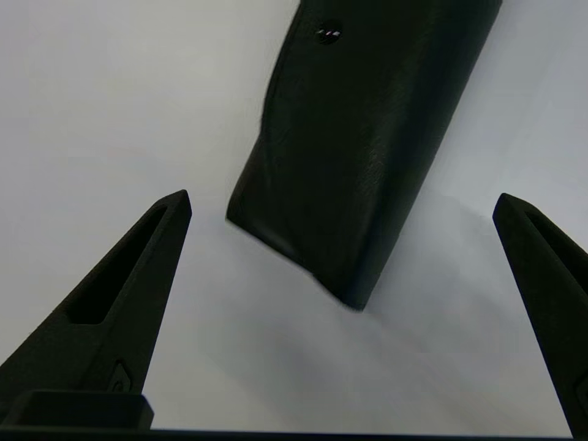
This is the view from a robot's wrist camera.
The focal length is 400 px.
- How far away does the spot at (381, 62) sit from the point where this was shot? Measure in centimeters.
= 14.1
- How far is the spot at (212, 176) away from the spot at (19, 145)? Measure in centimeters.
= 14.1
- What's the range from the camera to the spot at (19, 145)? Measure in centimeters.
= 25.7
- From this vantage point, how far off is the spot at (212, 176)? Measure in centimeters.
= 21.5
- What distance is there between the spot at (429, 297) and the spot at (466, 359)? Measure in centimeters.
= 3.0
